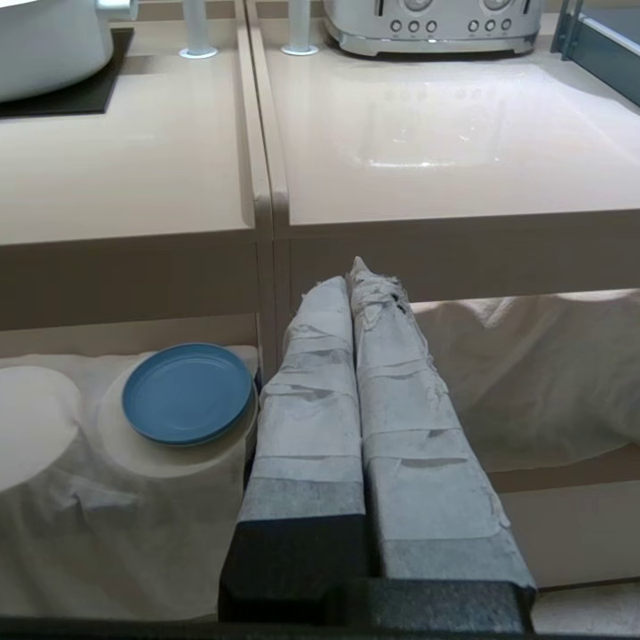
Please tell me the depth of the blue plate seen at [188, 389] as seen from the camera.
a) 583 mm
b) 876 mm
b) 876 mm
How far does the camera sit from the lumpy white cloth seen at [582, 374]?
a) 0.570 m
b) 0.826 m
b) 0.826 m
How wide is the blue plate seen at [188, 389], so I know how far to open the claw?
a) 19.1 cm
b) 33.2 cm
a) 19.1 cm
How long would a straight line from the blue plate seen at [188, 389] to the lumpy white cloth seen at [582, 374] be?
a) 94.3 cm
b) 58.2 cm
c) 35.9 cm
b) 58.2 cm
